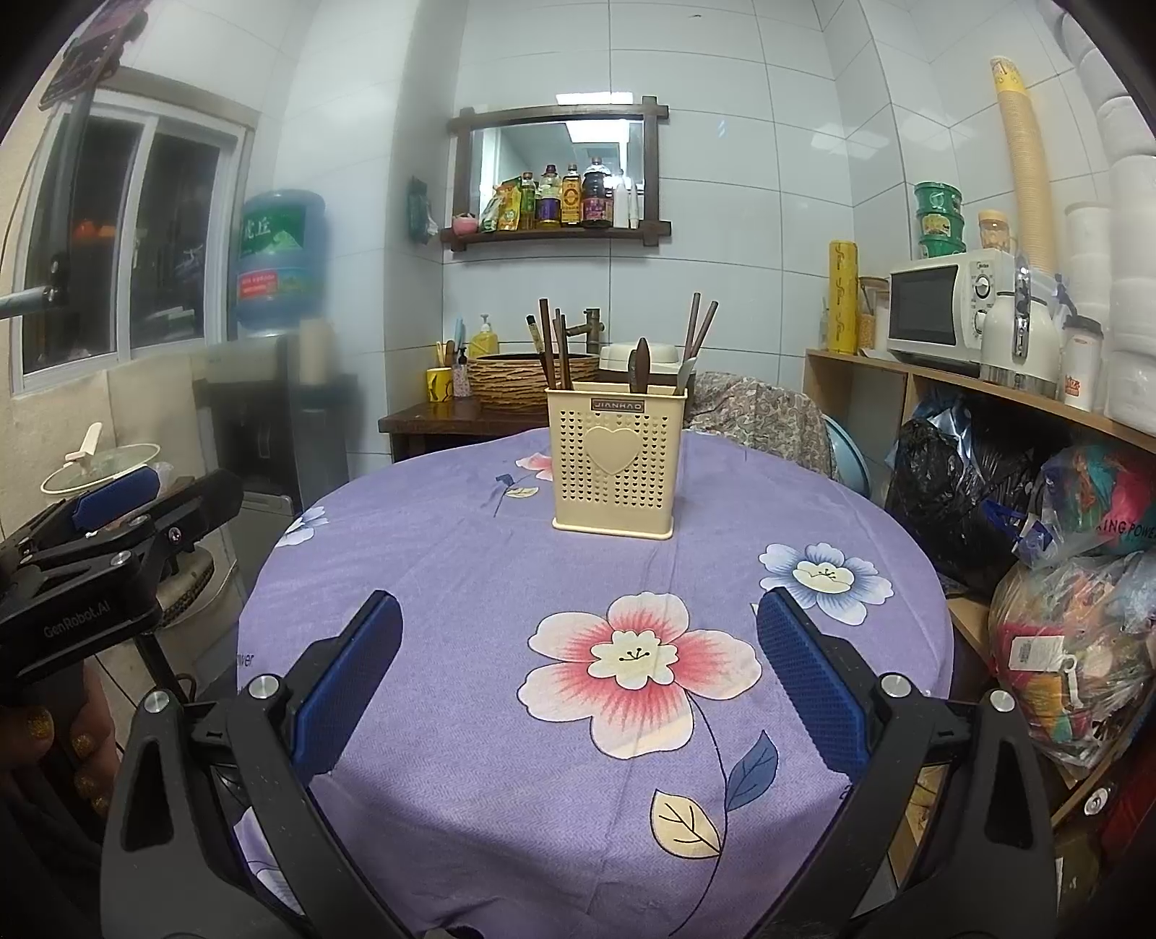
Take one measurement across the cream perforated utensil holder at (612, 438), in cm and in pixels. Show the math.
Actual size: about 12.9 cm
Edges: (552, 456), (677, 463)
Size in the image = sqrt((677 - 552)^2 + (463 - 456)^2) = 125 px
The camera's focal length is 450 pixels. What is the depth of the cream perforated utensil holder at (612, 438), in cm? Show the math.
Distance from the camera = focal length * actual size / size in the image = 450 * 12.9 / 125 = 46.4 cm
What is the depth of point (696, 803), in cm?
17.3
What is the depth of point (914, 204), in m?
0.846
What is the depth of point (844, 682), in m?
0.068
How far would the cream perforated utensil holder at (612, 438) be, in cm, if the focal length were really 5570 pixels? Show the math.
Distance from the camera = focal length * actual size / size in the image = 5570 * 12.9 / 125 = 574.8 cm
